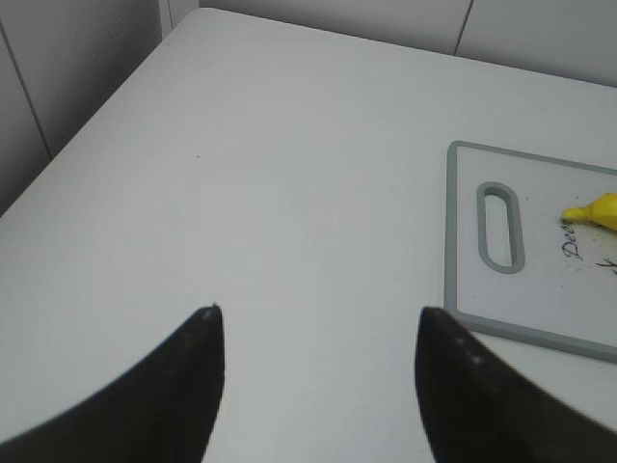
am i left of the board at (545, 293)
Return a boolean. true
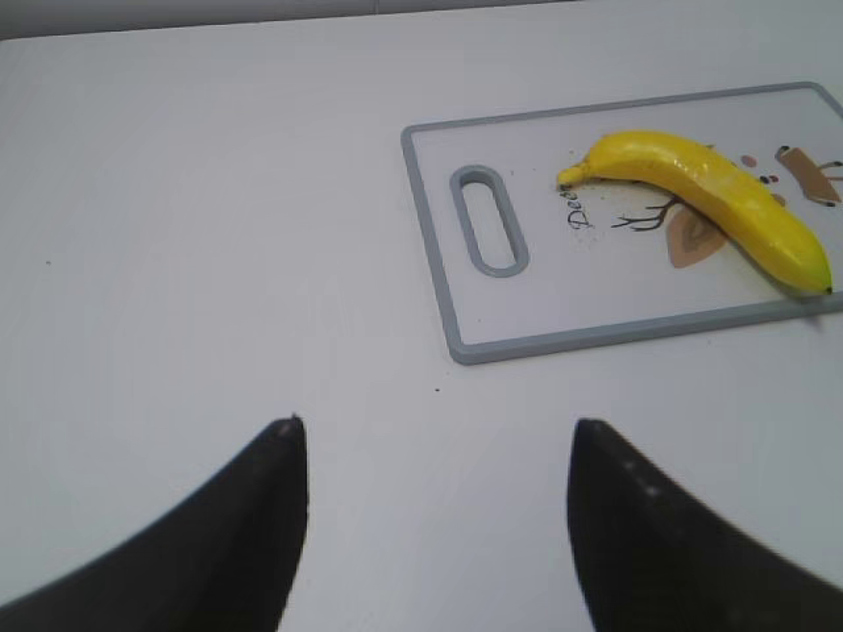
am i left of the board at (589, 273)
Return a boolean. true
